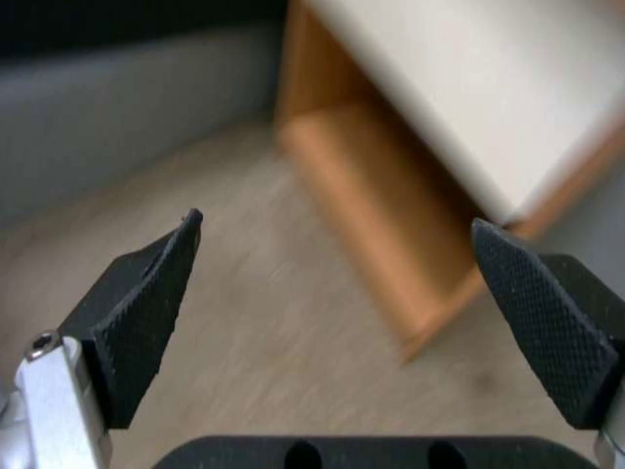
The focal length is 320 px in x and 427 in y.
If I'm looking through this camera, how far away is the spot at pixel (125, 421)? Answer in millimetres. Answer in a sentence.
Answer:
The range from the camera to the spot at pixel (125, 421) is 79 millimetres.
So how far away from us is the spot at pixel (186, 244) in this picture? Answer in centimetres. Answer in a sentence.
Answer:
The spot at pixel (186, 244) has a depth from the camera of 11.0 centimetres.
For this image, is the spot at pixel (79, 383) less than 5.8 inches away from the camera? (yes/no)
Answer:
Yes
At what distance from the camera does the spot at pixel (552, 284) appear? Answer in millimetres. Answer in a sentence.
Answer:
The depth of the spot at pixel (552, 284) is 85 millimetres.
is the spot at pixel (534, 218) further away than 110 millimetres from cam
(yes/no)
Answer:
Yes
